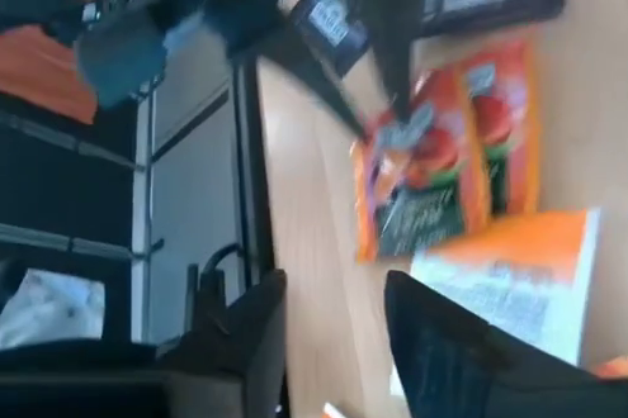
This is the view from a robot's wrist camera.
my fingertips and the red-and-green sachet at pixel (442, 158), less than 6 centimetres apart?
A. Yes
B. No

B.

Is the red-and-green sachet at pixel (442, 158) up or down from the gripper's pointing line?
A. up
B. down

A.

